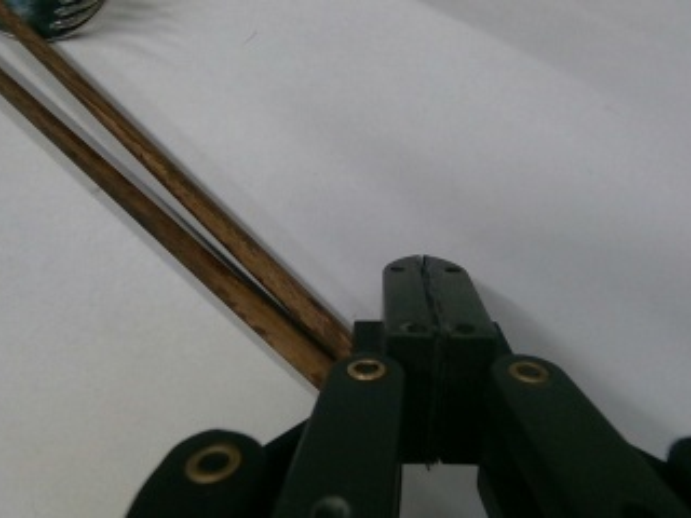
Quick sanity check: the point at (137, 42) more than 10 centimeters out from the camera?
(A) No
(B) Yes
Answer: B
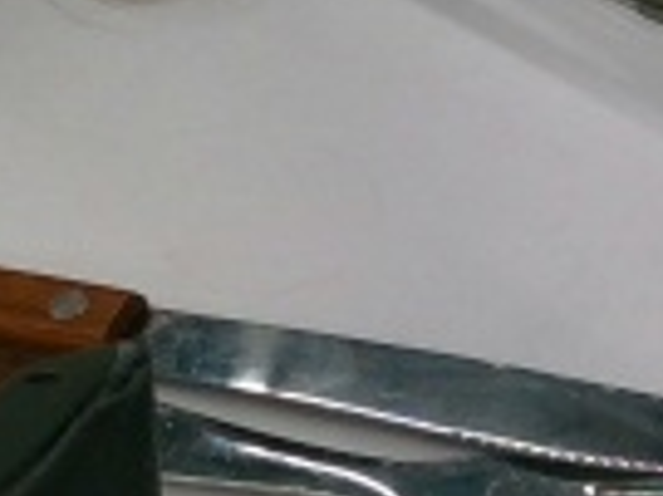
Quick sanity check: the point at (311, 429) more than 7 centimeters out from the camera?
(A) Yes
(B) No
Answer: A
